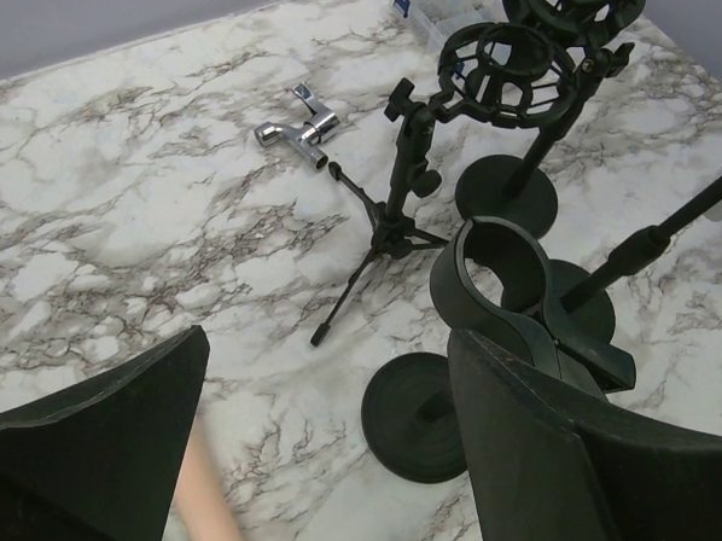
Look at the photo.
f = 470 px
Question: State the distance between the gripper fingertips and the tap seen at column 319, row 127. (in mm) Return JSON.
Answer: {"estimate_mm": 404}

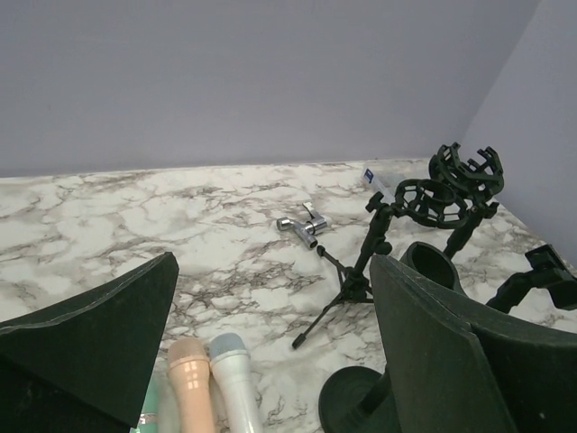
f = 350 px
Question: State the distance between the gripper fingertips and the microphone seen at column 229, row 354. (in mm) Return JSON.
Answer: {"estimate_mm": 295}

